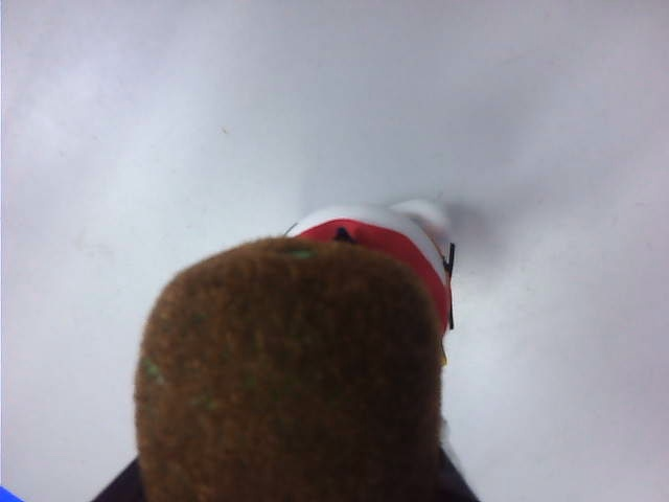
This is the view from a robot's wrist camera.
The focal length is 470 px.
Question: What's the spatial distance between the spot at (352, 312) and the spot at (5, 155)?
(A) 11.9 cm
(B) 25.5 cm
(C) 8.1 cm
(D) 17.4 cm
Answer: D

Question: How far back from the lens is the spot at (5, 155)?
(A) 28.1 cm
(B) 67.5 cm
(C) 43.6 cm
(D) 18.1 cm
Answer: D

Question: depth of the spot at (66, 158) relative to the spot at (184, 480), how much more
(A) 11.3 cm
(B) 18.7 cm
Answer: A

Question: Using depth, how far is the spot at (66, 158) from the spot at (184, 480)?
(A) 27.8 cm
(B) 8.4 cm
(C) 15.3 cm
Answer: C

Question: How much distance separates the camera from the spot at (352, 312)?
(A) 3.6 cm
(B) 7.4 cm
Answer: B

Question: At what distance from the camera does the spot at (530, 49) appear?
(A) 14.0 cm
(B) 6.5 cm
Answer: A

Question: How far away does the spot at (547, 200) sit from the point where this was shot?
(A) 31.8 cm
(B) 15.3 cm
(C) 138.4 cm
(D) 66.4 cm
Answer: B

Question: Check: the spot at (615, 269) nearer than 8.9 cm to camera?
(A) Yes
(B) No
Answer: B

